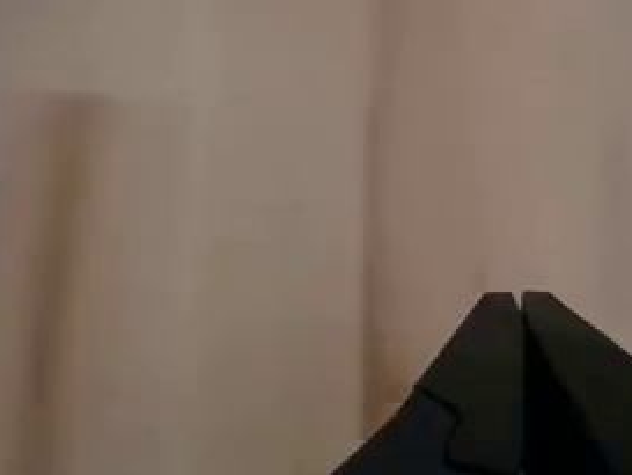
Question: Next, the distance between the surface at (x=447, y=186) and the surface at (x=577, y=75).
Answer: Somewhere around 52 millimeters.

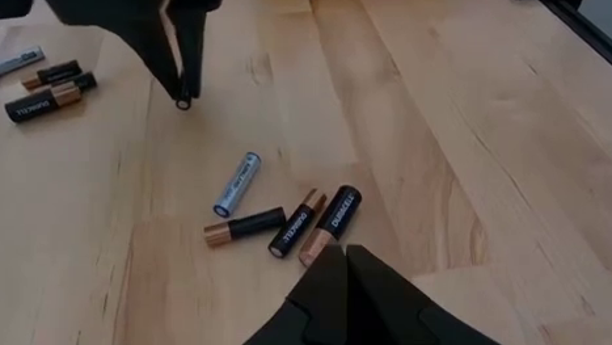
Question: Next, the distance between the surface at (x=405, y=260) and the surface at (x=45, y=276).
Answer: Somewhere around 185 millimeters.

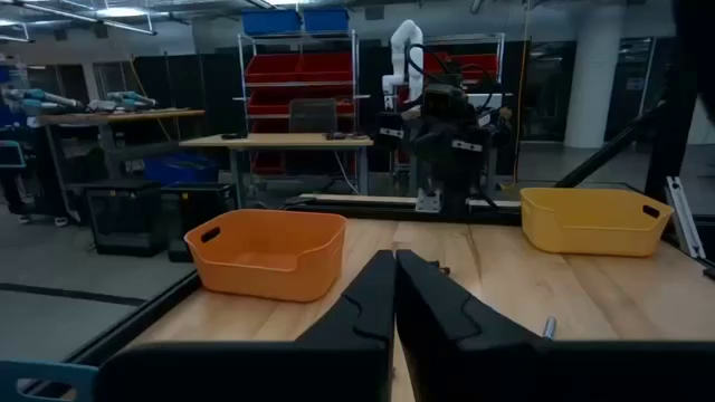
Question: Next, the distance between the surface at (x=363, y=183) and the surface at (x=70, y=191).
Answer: Somewhere around 2668 millimeters.

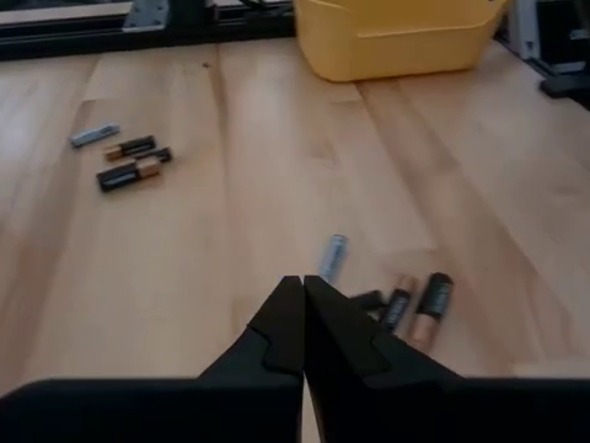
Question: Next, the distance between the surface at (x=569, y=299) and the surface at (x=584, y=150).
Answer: Somewhere around 163 millimeters.

